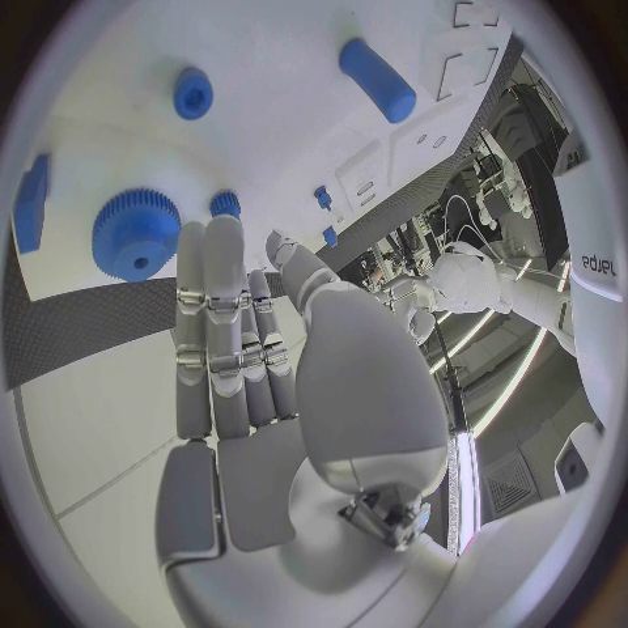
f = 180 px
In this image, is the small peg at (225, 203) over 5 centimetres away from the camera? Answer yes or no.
Yes
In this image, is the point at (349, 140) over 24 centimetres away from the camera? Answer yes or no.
No
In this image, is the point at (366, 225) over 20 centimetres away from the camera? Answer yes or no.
Yes
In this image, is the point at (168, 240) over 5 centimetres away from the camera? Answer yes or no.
Yes
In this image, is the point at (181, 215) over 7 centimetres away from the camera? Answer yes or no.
Yes
